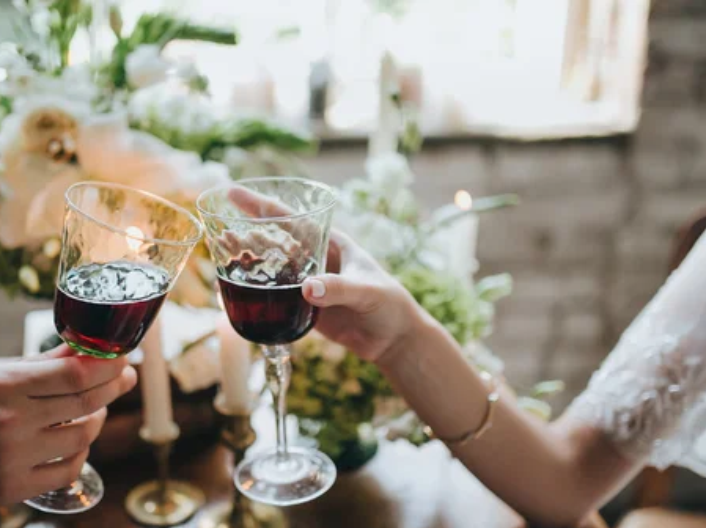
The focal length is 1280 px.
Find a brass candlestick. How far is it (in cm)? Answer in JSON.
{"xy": [241, 514], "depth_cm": 88.5}
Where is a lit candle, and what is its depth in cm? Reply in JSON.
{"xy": [154, 373], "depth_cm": 87.5}
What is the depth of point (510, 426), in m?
0.888
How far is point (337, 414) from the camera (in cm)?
91.1
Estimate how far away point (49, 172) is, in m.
0.865
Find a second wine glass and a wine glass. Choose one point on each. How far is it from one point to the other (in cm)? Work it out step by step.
Second wine glass: at (272, 307), depth ≈ 75.9 cm
Wine glass: at (112, 286), depth ≈ 73.6 cm
Offset across the image ≈ 9.3 cm
Depth offset = 75.9 - 73.6 = 2.3 cm
Total distance = sqrt(offset across the image^2 + depth offset^2) = sqrt(9.3^2 + 2.3^2) = 9.6 cm
